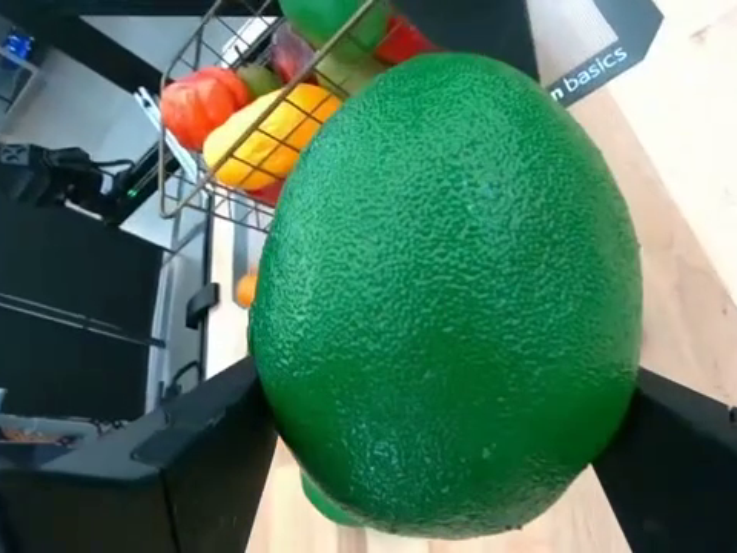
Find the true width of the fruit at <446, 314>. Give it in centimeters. I'd put it at 6.8 cm.
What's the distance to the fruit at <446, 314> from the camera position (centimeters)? I'd estimate 6.8 cm.
